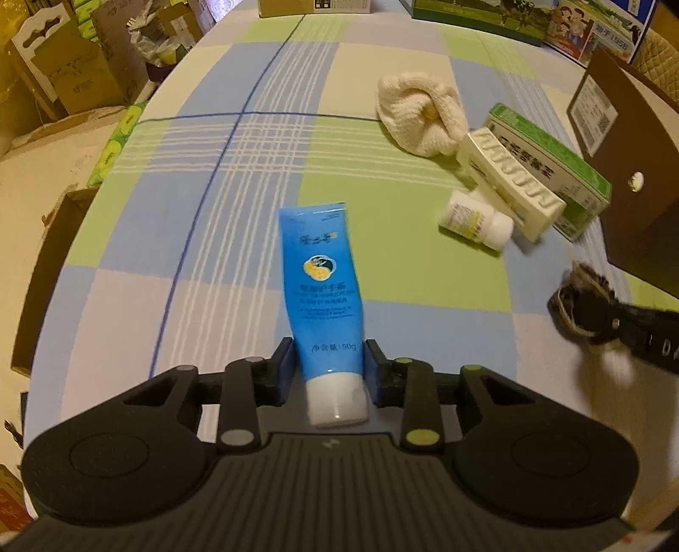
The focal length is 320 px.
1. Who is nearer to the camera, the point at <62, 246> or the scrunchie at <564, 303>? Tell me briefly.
That's the scrunchie at <564, 303>.
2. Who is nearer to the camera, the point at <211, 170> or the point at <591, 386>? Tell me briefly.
That's the point at <591, 386>.
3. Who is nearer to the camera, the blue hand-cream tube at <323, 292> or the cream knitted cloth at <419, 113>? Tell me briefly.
That's the blue hand-cream tube.
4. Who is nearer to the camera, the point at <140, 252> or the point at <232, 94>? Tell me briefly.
That's the point at <140, 252>.
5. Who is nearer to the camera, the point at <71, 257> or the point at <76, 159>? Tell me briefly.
That's the point at <71, 257>.
